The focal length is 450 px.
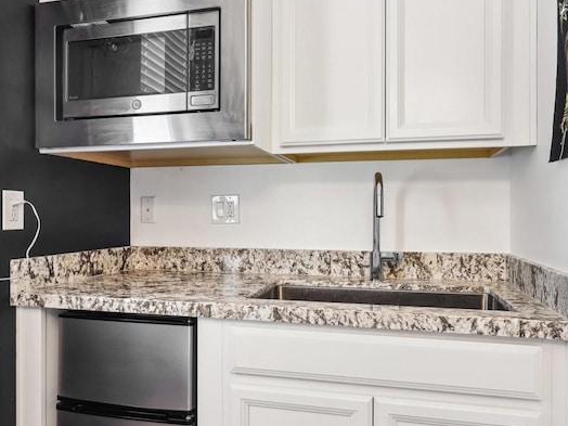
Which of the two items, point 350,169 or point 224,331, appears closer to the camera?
point 224,331

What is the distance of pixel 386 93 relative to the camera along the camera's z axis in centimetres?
139

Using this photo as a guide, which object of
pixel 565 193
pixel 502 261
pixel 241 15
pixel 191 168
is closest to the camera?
pixel 565 193

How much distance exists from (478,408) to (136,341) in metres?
0.89

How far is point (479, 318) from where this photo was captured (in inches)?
40.1

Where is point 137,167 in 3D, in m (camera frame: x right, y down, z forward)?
(-0.64, -0.20, 1.93)

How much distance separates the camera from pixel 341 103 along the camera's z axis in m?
1.42

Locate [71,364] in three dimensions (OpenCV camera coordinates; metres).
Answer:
(-0.62, 0.44, 1.29)

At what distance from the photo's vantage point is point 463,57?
134 centimetres

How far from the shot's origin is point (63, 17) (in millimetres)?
1424

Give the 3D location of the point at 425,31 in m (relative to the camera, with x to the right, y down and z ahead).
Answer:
(0.43, -0.55, 1.36)

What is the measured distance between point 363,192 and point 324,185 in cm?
15

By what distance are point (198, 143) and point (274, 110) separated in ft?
0.94

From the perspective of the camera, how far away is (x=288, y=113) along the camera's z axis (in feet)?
4.80

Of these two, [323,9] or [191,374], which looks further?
[323,9]

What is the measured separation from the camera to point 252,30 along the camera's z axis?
1.33 metres

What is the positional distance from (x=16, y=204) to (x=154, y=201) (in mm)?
644

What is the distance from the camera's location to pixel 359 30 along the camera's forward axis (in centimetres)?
141

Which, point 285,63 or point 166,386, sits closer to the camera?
point 166,386

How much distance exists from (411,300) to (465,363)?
50 centimetres

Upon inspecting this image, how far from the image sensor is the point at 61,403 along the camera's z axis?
1.30 m

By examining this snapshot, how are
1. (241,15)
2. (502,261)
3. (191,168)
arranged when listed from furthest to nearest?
(191,168)
(502,261)
(241,15)

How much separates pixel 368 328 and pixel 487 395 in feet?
0.99
